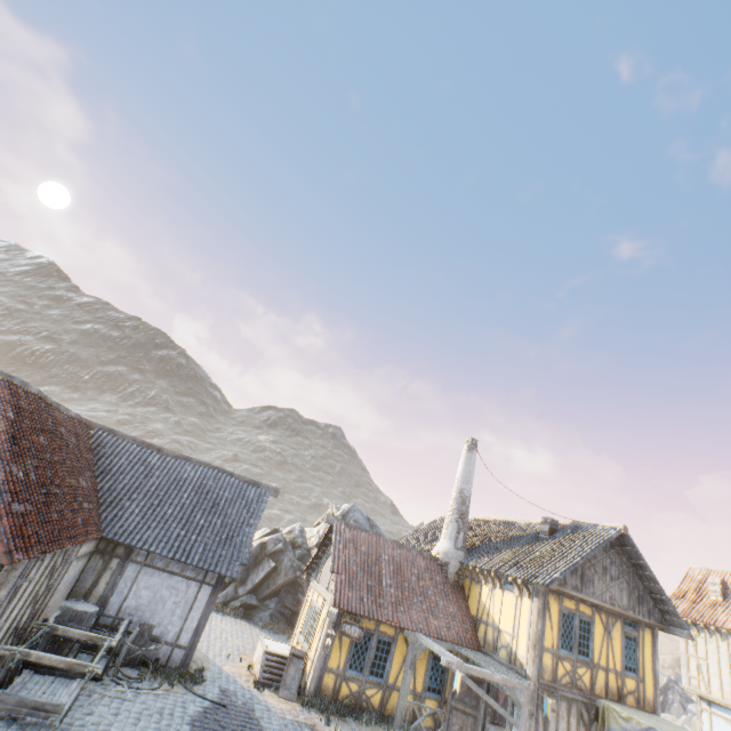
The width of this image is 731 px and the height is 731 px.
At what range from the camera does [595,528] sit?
1542cm

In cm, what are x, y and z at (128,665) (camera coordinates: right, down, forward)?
(-694, 877, 1070)

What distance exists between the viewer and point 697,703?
1775 centimetres

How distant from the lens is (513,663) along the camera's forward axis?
13094 millimetres

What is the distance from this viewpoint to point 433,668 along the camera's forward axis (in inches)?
557

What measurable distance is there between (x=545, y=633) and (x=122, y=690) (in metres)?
13.2

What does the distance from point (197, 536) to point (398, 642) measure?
8638mm

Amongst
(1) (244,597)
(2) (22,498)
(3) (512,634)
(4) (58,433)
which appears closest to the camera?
(2) (22,498)

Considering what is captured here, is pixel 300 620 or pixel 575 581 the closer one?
pixel 575 581

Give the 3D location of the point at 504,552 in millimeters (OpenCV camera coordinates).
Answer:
(6211, 8359, 16359)

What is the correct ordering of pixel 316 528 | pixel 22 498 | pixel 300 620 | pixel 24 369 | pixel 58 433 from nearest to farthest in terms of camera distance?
1. pixel 22 498
2. pixel 58 433
3. pixel 300 620
4. pixel 316 528
5. pixel 24 369

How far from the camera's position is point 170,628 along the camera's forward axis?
11.6 meters

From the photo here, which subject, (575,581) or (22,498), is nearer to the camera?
(22,498)

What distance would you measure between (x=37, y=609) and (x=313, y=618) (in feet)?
31.2

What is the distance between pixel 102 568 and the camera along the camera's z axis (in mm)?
11516

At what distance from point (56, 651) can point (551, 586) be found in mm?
14852

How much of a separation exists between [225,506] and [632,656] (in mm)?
16385

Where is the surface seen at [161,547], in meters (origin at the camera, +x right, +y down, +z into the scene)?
(-6.46, 5.77, 11.58)

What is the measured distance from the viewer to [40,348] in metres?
78.6

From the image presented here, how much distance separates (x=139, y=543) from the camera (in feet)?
37.6

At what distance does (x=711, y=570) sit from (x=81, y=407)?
9081 cm

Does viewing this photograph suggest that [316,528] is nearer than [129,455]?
No

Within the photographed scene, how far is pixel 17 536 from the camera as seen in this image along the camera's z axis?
22.3ft
